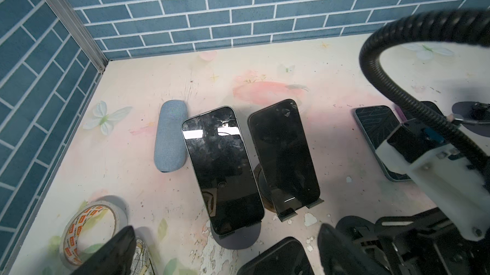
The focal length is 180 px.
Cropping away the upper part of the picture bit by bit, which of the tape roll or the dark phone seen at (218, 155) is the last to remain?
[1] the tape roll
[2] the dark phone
1
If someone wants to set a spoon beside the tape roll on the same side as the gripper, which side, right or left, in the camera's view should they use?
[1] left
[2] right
2
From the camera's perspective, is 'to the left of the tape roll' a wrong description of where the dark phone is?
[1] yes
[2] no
1
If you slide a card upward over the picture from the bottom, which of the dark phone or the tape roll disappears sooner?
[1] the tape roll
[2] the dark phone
1
